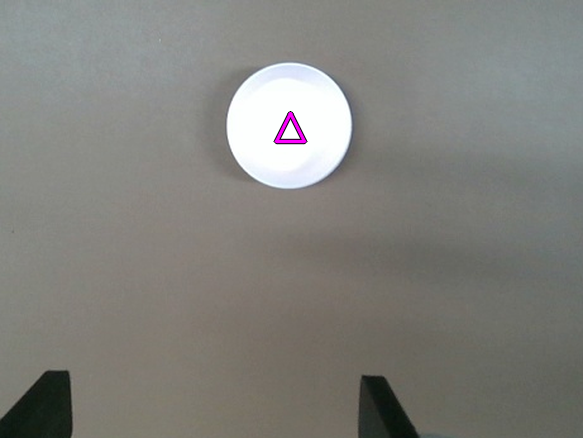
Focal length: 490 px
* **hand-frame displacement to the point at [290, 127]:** right by 5 cm, up by 13 cm, forward by 36 cm
